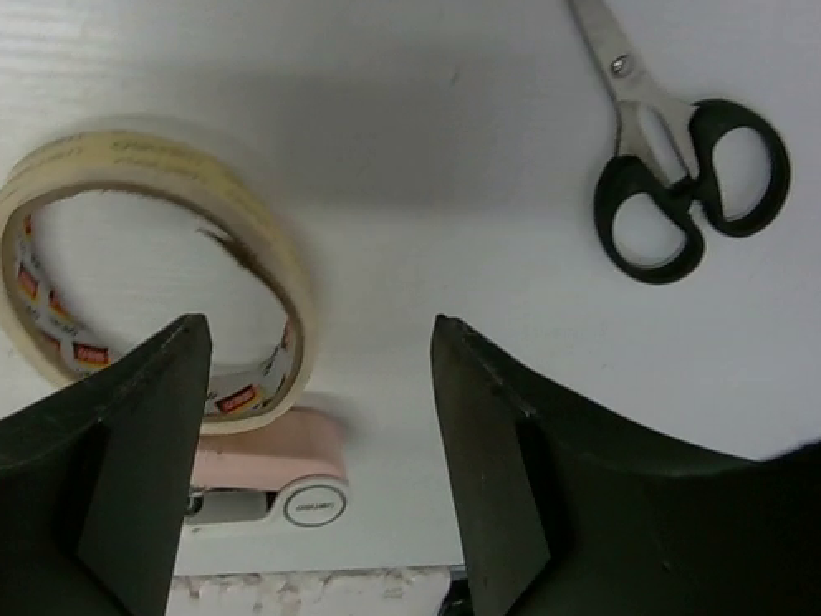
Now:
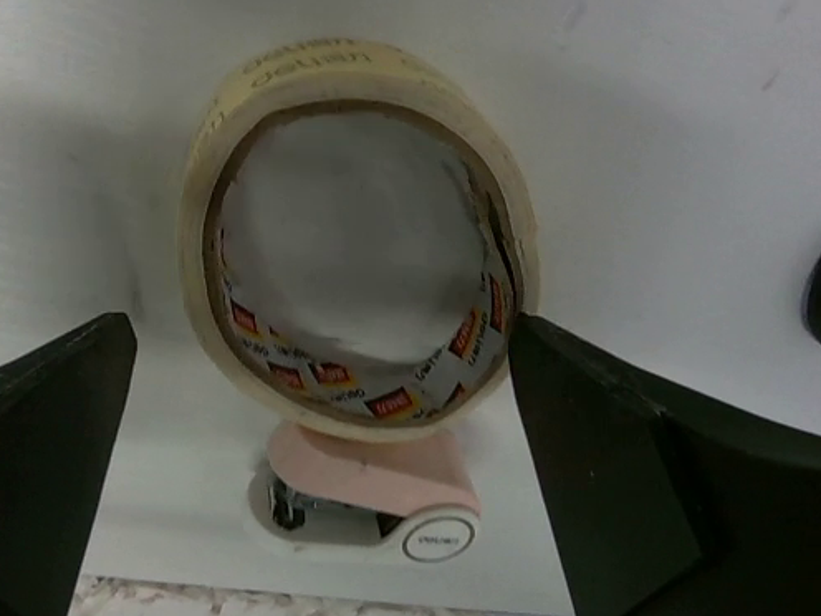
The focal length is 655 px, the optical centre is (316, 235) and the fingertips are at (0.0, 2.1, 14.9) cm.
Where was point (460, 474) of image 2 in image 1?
[320, 447]
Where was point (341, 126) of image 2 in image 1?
[132, 199]
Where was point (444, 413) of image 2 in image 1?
[277, 400]
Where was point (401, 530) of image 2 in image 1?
[278, 503]
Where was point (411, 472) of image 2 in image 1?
[267, 453]
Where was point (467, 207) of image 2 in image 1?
[231, 258]
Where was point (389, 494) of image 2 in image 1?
[257, 474]
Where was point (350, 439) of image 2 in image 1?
[207, 435]
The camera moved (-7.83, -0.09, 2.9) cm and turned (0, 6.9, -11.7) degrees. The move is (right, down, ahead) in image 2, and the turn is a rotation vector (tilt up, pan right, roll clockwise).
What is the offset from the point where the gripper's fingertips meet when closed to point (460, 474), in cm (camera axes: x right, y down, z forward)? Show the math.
In image 1: (320, 447)
Lens distortion: small
Corrected for the turn = (320, 447) rotated by (0, -6.9, 11.7) degrees = (198, 438)
Parallax in x = 198 - 460 = -262 px
Pixels from centre = 198 - 316 = -118 px
Depth = (focal length * move right - pixels from centre * move ahead) / parallax = (655 * (-7.83) - (-118) * 2.9) / (-262) = (-5128.65 - (-342.2)) / (-262) = -4786.45 / (-262) = 18.3 cm
Right of the camera = (x - centre x) * depth / focal length = (460 - 316) * 18.3 / 655 = 4.0 cm
Down from the camera = (y - centre y) * depth / focal length = (474 - 235) * 18.3 / 655 = 6.7 cm
From the fingertips = (right, down, depth) - fingertips = (4.0, 6.7, 18.3) - (0.0, 2.1, 14.9) = (4.0, 4.6, 3.4) cm
Between the fingers? no
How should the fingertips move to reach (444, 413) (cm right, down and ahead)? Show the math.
In image 1: (277, 400)
Lens distortion: small
Corrected for the turn = (277, 400) rotated by (0, -6.9, 11.7) degrees = (164, 383)
Parallax in x = 164 - 444 = -280 px
Pixels from centre = 164 - 316 = -152 px
Depth = (focal length * move right - pixels from centre * move ahead) / parallax = (655 * (-7.83) - (-152) * 2.9) / (-280) = (-5128.65 - (-440.8)) / (-280) = -4687.85 / (-280) = 16.7 cm
Right of the camera = (x - centre x) * depth / focal length = (444 - 316) * 16.7 / 655 = 3.3 cm
Down from the camera = (y - centre y) * depth / focal length = (413 - 235) * 16.7 / 655 = 4.5 cm
From the fingertips = (right, down, depth) - fingertips = (3.3, 4.5, 16.7) - (0.0, 2.1, 14.9) = (3.3, 2.4, 1.8) cm
Between the fingers? no
